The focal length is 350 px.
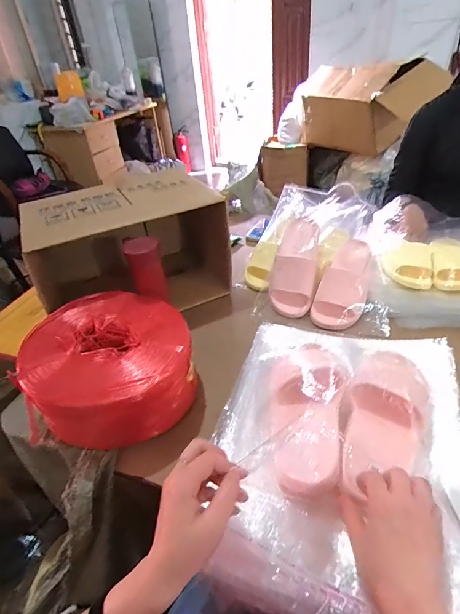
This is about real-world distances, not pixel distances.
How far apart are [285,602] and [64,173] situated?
2499 millimetres

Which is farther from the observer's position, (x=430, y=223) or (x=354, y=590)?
(x=430, y=223)

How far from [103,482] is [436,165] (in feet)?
4.235

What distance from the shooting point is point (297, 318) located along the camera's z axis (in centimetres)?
79.5

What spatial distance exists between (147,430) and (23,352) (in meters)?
0.243

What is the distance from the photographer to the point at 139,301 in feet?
2.215

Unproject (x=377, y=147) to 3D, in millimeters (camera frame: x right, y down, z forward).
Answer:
(1037, -1115, 2458)

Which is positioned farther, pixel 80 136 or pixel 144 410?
pixel 80 136

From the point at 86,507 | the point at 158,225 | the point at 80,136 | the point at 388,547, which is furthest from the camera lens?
the point at 80,136

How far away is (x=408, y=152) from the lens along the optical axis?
1170 millimetres

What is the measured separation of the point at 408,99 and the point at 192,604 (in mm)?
2784

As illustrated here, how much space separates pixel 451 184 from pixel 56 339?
49.02 inches

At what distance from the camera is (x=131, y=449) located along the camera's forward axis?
1.847 feet

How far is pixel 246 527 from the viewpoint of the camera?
1.333ft

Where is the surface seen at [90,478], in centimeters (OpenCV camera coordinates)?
(-21.0, 25.9, 52.9)

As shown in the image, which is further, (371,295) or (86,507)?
(371,295)

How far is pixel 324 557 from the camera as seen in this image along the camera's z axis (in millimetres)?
386

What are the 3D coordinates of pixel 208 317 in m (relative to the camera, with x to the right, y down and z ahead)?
(-0.054, 0.026, 0.888)

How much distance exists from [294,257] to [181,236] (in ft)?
1.256

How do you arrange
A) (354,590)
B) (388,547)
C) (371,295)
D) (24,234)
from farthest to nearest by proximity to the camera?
(371,295), (24,234), (354,590), (388,547)

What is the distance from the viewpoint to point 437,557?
1.067 feet

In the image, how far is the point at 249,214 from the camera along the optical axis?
139.2 centimetres

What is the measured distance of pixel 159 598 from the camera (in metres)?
0.313
